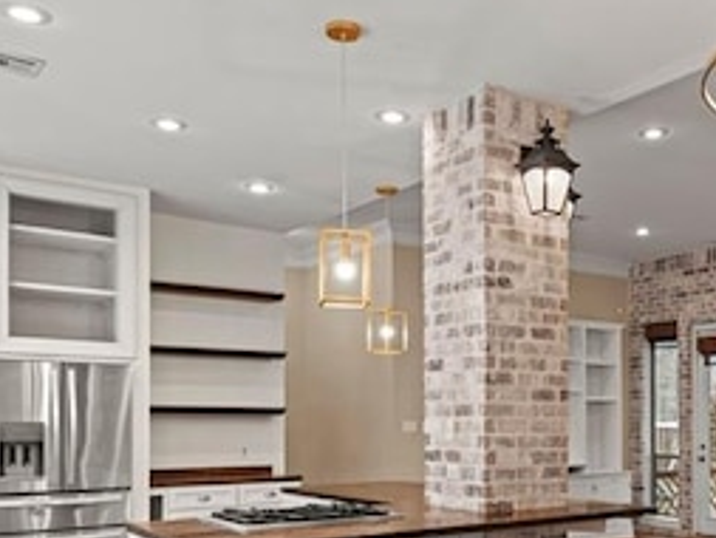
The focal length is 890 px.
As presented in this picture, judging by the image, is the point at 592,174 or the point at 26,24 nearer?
the point at 26,24

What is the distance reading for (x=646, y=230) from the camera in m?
8.18

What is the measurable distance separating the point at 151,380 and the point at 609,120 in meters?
3.86

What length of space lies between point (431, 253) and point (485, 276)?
464 millimetres

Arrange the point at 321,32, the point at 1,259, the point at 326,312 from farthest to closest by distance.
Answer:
the point at 326,312 → the point at 1,259 → the point at 321,32

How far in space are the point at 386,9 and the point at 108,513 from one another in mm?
4003

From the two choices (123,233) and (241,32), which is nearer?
(241,32)

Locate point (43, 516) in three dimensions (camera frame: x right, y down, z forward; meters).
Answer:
(-1.96, 1.59, 5.84)

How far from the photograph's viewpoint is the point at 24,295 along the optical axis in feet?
20.9

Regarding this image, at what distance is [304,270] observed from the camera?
8895 millimetres

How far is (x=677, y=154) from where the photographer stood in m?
5.82

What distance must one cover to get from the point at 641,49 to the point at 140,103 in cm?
251

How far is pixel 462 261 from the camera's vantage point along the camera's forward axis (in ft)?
13.9

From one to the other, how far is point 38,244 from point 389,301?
114 inches

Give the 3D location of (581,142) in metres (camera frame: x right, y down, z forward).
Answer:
(1.44, -0.79, 5.70)

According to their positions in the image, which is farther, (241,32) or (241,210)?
(241,210)

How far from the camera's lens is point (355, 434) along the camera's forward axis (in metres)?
8.11

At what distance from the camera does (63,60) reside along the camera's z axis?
14.3 feet

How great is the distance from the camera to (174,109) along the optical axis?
4.94 meters

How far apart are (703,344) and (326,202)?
4.75m

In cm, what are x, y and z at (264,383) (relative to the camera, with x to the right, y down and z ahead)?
(-73, 96, 742)

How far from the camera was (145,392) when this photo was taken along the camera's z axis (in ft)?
21.0

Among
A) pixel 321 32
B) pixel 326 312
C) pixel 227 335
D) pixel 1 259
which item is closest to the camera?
pixel 321 32
